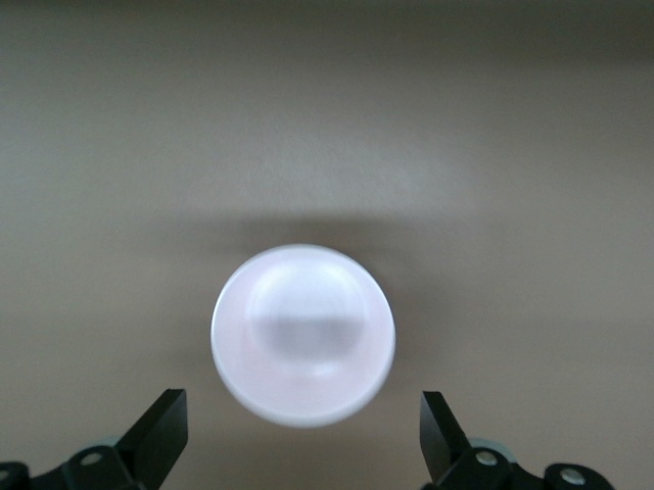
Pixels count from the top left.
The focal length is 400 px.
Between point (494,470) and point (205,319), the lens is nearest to point (494,470).
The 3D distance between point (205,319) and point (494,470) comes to 25 cm.
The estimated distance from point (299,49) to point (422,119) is 10 cm.
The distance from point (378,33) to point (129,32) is 18 cm.
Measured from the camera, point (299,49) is 29 cm away.
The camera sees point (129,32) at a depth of 29 cm.
